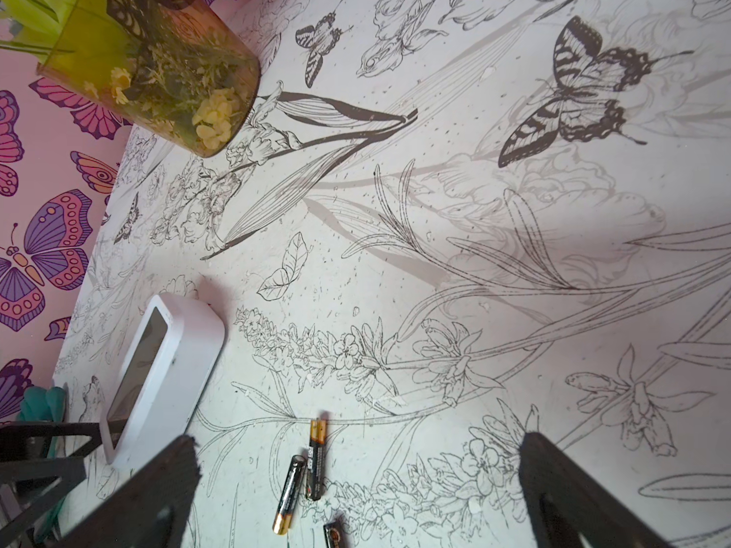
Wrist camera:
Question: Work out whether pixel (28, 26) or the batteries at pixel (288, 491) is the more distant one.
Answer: pixel (28, 26)

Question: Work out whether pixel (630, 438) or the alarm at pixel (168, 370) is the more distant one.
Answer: alarm at pixel (168, 370)

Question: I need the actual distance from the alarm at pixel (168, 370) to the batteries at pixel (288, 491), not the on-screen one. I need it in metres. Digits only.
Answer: 0.136

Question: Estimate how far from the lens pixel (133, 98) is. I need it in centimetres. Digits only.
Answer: 32.7

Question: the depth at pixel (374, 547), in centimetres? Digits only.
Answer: 18.8

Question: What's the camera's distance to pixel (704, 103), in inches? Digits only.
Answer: 6.0

